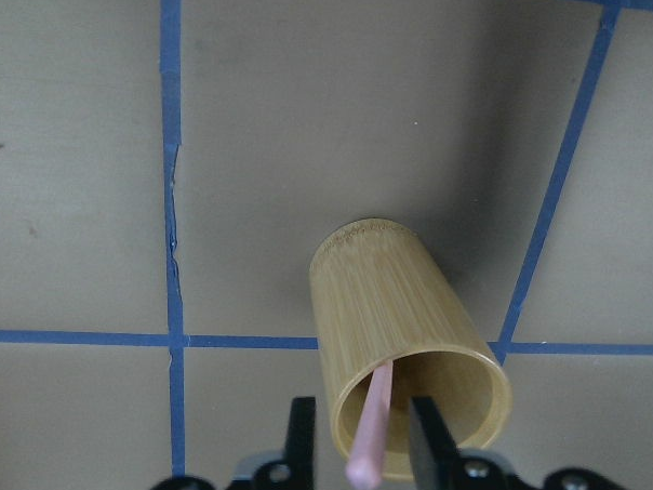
Query: The spot at pixel (x=194, y=378): more than 890 mm from the lens or not? Answer yes or no.
Result: No
Query: Where in the image can you see a pink chopstick?
Result: (x=368, y=432)
Query: Locate the bamboo holder with one point.
Result: (x=392, y=301)
Query: Does the spot at pixel (x=54, y=27) sit beyond the 100 mm mark from the camera? Answer yes or no.
Result: Yes
